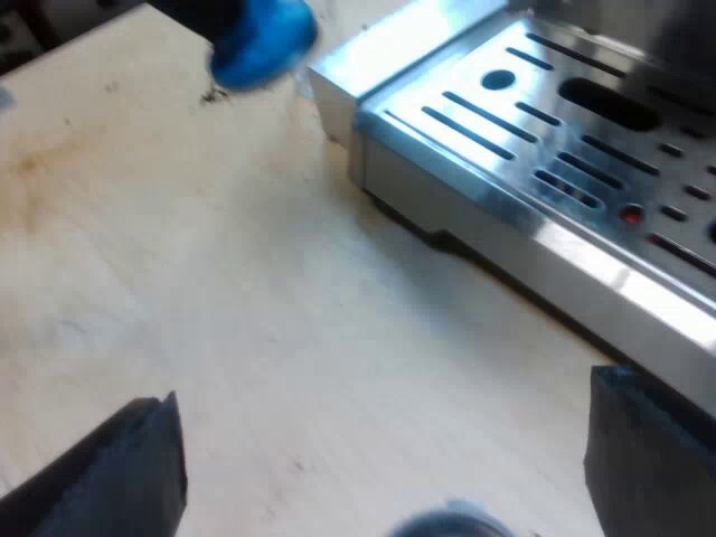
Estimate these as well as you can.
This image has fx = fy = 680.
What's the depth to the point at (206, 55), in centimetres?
That's 55.9cm.
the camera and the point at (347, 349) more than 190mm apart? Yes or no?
Yes
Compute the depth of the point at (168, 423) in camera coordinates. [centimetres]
Estimated at 10.1cm.
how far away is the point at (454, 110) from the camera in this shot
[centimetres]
36.0cm or so.
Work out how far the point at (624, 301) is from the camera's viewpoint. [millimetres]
272mm, roughly.
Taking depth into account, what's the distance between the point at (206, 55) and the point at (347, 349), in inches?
Somewhere around 13.0in.
